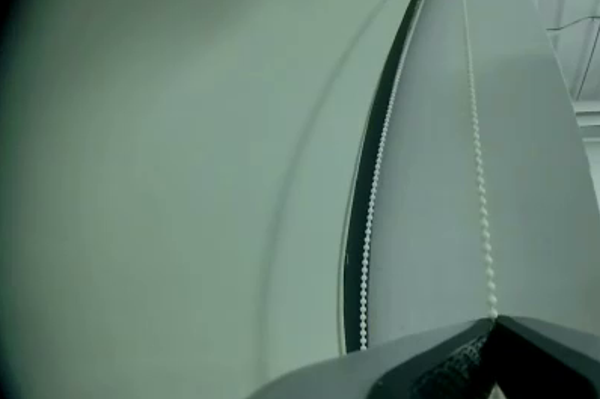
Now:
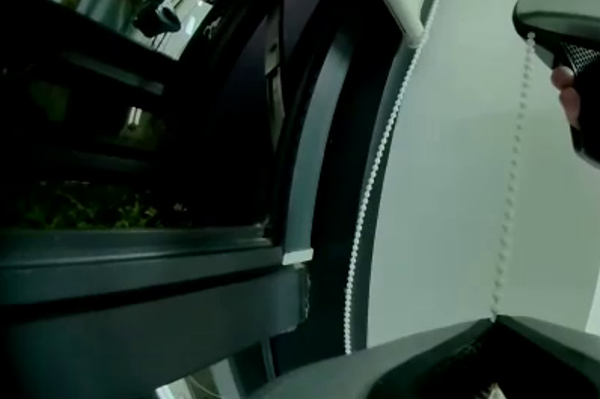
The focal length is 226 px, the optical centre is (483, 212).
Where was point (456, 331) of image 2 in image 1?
on the gripper
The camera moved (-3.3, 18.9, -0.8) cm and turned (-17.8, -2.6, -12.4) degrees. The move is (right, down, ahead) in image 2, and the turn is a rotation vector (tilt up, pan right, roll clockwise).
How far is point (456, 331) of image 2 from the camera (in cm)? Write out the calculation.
In image 1: it moves with the camera, so can't triangulate
Estimated depth ≈ 9.1 cm
